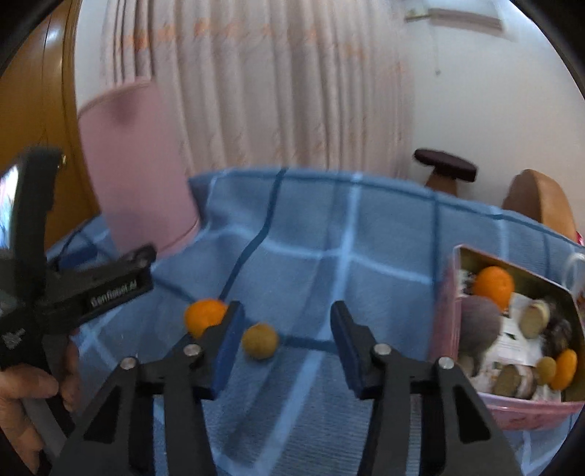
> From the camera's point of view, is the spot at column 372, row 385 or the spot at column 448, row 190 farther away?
the spot at column 448, row 190
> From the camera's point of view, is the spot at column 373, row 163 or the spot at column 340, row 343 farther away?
the spot at column 373, row 163
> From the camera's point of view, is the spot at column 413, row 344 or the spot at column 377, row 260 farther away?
the spot at column 377, row 260
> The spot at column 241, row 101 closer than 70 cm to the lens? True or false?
false
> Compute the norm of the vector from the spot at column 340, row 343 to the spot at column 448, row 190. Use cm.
about 206.1 cm
